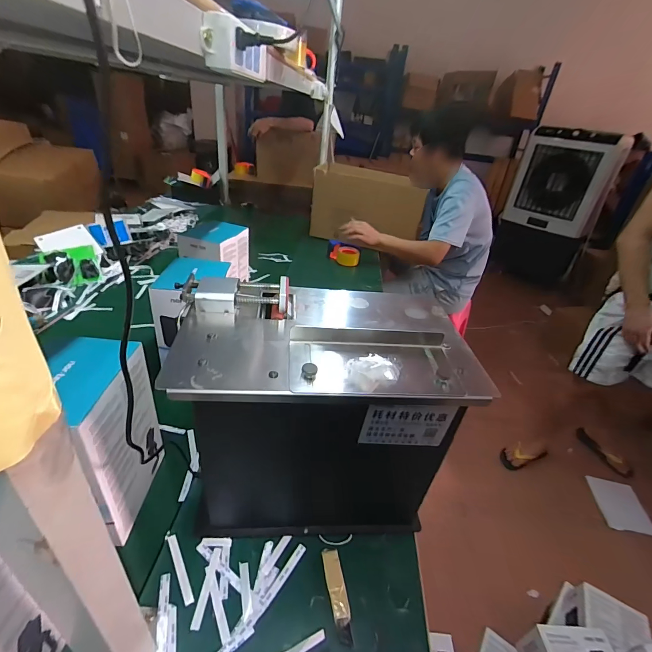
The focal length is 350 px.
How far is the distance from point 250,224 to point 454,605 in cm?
202.0

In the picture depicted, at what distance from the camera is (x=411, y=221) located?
150.5 centimetres

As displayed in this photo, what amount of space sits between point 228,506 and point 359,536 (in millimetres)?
194

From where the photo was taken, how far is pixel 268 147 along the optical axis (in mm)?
2222

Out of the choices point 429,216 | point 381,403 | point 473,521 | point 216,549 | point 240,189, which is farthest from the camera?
point 240,189

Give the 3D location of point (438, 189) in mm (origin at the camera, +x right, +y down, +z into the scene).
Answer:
(489, -595, 1531)

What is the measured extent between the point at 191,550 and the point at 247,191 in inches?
81.95

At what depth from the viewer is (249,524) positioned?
499 mm

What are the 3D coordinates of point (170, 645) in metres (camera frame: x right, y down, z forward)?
(-0.172, 0.352, 0.387)

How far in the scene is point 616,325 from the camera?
1.105 meters

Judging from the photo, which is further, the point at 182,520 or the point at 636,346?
the point at 636,346

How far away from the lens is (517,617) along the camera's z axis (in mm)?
1142

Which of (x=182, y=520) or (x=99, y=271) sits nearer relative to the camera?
(x=182, y=520)

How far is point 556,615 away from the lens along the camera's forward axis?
1.080 metres

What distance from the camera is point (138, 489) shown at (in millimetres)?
512

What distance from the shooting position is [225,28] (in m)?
0.385

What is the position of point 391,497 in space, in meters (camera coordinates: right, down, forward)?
(0.099, 0.260, 0.532)

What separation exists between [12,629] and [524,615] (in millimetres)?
1398

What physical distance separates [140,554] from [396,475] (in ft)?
1.306

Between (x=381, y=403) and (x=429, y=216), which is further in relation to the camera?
(x=429, y=216)

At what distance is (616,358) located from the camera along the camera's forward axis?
1.146 meters

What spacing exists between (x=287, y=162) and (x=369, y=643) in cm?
233.0

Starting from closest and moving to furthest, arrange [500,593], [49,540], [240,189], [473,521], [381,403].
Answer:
[49,540] < [381,403] < [500,593] < [473,521] < [240,189]
